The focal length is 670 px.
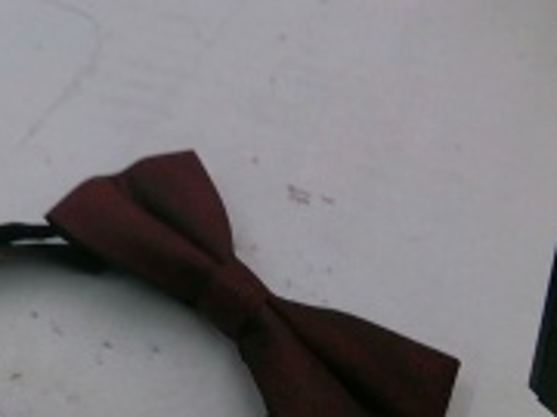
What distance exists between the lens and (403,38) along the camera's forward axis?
0.955 feet

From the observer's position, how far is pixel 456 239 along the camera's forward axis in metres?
0.23

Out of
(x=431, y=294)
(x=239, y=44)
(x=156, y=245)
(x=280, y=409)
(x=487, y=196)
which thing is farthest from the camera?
(x=239, y=44)

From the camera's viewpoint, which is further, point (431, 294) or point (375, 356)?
point (431, 294)

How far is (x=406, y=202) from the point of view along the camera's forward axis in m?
0.24

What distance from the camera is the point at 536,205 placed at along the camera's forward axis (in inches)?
9.51

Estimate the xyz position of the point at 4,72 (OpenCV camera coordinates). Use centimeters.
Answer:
(-11.2, -5.6, 26.1)

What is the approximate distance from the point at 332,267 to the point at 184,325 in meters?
0.05

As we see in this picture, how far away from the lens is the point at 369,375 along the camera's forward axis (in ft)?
0.60

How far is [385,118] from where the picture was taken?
0.26 metres

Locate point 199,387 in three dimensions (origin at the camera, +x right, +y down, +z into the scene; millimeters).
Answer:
(-23, 51, 188)

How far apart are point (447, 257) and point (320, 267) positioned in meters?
0.04

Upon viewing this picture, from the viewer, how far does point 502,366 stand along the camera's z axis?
203 mm

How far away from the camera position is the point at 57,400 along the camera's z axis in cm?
18.1

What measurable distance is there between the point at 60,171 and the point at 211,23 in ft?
0.33

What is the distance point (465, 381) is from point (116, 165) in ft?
0.43

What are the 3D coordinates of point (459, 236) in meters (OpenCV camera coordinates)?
(0.056, 0.009, 0.231)

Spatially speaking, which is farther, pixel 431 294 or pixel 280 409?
pixel 431 294

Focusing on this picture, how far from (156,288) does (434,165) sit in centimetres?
10.8

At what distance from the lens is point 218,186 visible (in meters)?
0.23

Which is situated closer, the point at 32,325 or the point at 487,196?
the point at 32,325

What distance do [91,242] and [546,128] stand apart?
170 millimetres

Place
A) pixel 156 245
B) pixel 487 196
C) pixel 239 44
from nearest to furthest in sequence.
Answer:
1. pixel 156 245
2. pixel 487 196
3. pixel 239 44
